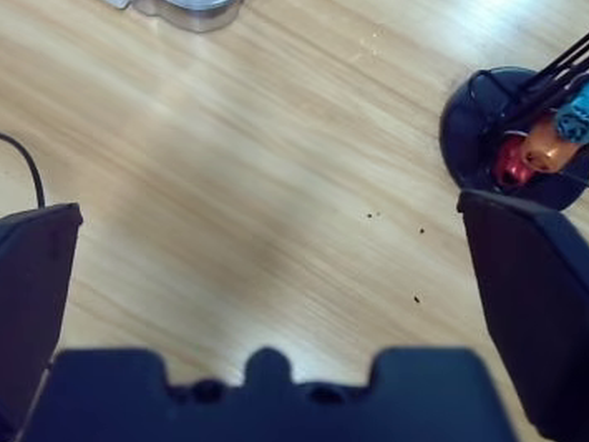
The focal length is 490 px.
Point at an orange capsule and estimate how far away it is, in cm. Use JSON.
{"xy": [545, 152], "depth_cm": 27.6}
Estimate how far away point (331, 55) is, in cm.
34.9
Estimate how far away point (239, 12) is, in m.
0.349
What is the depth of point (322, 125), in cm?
33.8
